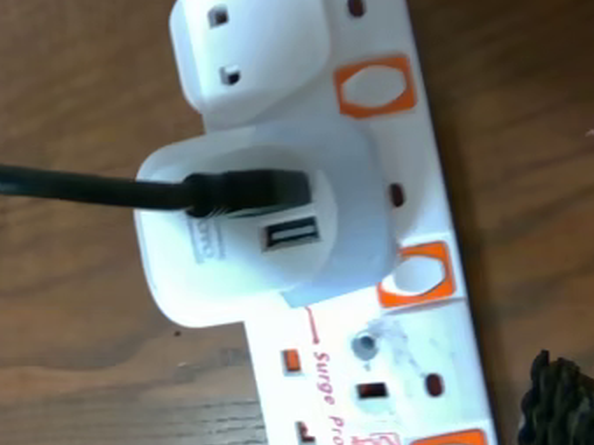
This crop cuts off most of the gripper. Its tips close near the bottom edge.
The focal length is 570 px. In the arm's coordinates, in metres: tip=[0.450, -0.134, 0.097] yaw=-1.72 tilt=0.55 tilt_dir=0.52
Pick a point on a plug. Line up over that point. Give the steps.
Plug: at (275, 260)
Spot straight below the gripper: (317, 347)
Error right in the picture ≈ -0.003 m
Error up in the picture ≈ 0.028 m
Picture right, in the arm's axes = (cos(yaw), sin(yaw)) = (cos(-1.72), sin(-1.72)) = (-0.149, -0.989)
Picture up, in the arm's axes = (-sin(yaw), cos(yaw)) = (0.989, -0.149)
Move = error right × picture right + error up × picture up = -0.003 × (-0.149, -0.989) + 0.028 × (0.989, -0.149) = (0.028, -0.001) m
Goal = tip + move = (0.450, -0.134) + (0.028, -0.001) = (0.478, -0.135) m
Length of the move = √(0.028² + (-0.001)²) = 0.028 m
Lined up already (within 0.02 m)? 0.028 ≥ 0.02, so no
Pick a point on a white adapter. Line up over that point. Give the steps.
White adapter: at (295, 51)
Spot straight below the gripper: (317, 347)
Error right in the picture ≈ -0.005 m
Error up in the picture ≈ 0.086 m
Picture right, in the arm's axes = (cos(yaw), sin(yaw)) = (cos(-1.72), sin(-1.72)) = (-0.149, -0.989)
Picture up, in the arm's axes = (-sin(yaw), cos(yaw)) = (0.989, -0.149)
Move = error right × picture right + error up × picture up = -0.005 × (-0.149, -0.989) + 0.086 × (0.989, -0.149) = (0.086, -0.008) m
Goal = tip + move = (0.450, -0.134) + (0.086, -0.008) = (0.536, -0.142) m
Length of the move = √(0.086² + (-0.008)²) = 0.086 m
Lined up already (within 0.02 m)? 0.086 ≥ 0.02, so no
